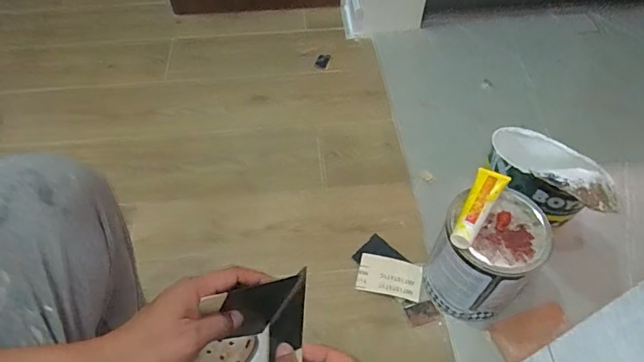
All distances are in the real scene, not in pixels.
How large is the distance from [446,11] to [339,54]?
0.376 meters

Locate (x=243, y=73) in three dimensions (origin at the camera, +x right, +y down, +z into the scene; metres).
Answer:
(-0.236, -0.324, 1.286)

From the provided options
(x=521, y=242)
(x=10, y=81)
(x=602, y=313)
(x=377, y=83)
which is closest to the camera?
(x=602, y=313)

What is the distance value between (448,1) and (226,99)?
739 mm

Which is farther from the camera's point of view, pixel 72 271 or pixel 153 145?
pixel 153 145

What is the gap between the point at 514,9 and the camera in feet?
4.347

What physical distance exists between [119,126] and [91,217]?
80.0cm

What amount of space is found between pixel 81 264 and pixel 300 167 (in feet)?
2.170

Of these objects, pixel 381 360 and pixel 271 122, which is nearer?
pixel 381 360

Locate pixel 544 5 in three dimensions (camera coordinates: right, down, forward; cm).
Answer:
(69.8, -55.0, 134.4)

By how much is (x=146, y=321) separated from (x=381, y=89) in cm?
92.2

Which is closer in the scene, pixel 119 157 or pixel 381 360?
pixel 381 360

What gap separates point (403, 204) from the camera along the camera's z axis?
95.7 centimetres

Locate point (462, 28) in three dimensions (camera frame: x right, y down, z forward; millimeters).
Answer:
(435, -470, 1319)

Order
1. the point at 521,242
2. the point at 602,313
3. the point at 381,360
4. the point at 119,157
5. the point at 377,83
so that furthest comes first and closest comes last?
the point at 377,83
the point at 119,157
the point at 381,360
the point at 521,242
the point at 602,313

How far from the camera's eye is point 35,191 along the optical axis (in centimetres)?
38.8

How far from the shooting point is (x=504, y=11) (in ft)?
4.333

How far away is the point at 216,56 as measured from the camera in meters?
1.359

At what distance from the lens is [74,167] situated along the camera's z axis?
0.424 m

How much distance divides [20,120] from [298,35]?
0.839 metres

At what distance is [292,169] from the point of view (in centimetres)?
103.6

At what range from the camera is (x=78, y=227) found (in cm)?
40.6

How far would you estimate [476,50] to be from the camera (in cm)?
131.4
